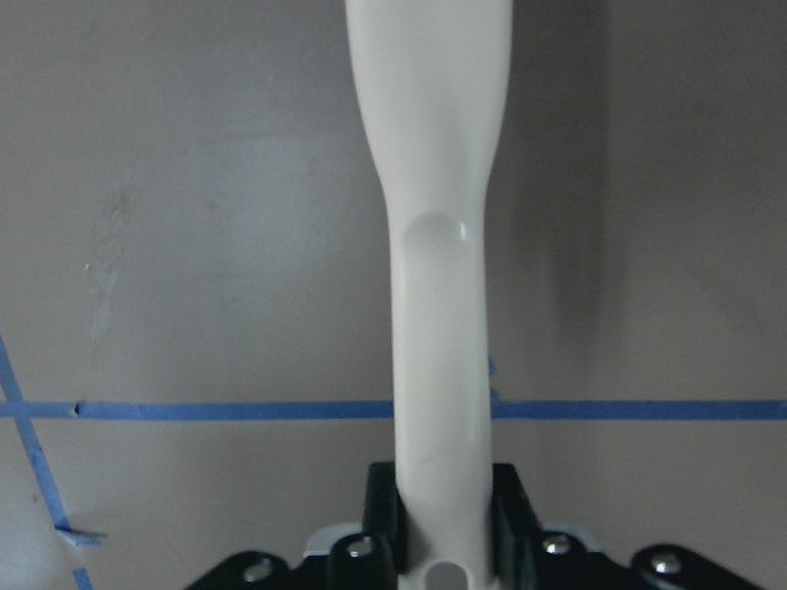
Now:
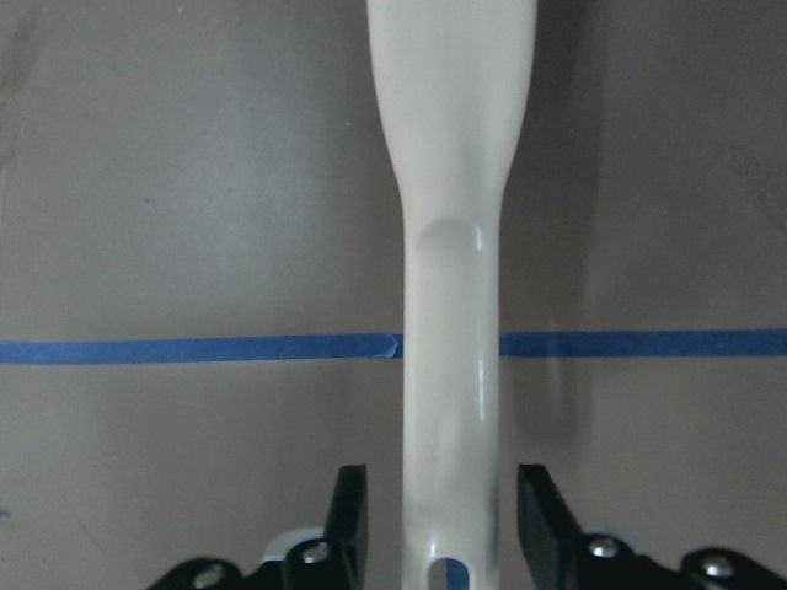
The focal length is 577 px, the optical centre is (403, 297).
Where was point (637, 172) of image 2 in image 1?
[607, 289]
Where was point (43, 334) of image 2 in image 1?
[142, 398]
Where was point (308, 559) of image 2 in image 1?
on the gripper
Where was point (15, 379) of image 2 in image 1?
[116, 431]
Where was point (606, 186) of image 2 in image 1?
[585, 298]
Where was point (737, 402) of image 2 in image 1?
[685, 450]
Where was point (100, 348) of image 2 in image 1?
[188, 408]
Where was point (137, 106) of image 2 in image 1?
[225, 234]
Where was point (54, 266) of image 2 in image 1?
[153, 347]
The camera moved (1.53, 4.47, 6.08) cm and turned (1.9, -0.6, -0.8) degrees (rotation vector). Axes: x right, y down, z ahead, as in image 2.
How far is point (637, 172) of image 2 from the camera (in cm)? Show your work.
Same point in image 1: (607, 289)
Lens distortion: small
With the camera's turn undone = (607, 289) rotated by (-1.9, 0.6, 0.8) degrees = (614, 311)
Shift in y = 311 - 172 = 139 px
Pixels from centre = 311 - 297 = 14 px
Depth = (focal length * move down - pixels from centre * move ahead) / shift = (577 * 4.47 - 14 * 6.08) / 139 = (2579.19 - 85.12) / 139 = 2494.07 / 139 = 17.9 cm
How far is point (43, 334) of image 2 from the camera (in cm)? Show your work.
Same point in image 1: (142, 398)
Lens distortion: small
With the camera's turn undone = (142, 398) rotated by (-1.9, 0.6, 0.8) degrees = (146, 414)
Shift in x = 146 - 43 = 103 px
Pixels from centre = 146 - 403 = -257 px
Depth = (focal length * move right - pixels from centre * move ahead) / shift = (577 * 1.53 - (-257) * 6.08) / 103 = (882.81 - (-1562.56)) / 103 = 2445.37 / 103 = 23.7 cm
